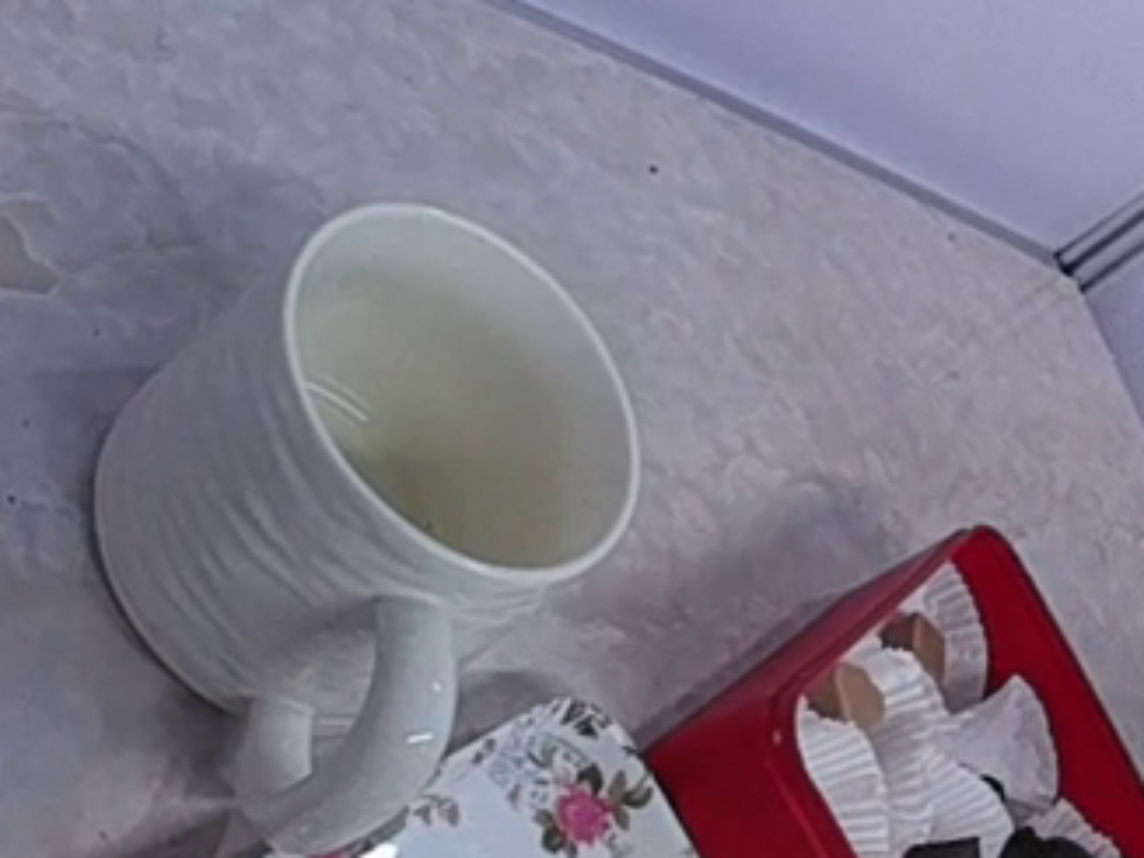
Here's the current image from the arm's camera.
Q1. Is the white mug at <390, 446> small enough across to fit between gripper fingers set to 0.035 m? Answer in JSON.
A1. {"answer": false}

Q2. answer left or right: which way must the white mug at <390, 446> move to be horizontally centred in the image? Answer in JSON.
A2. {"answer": "right"}

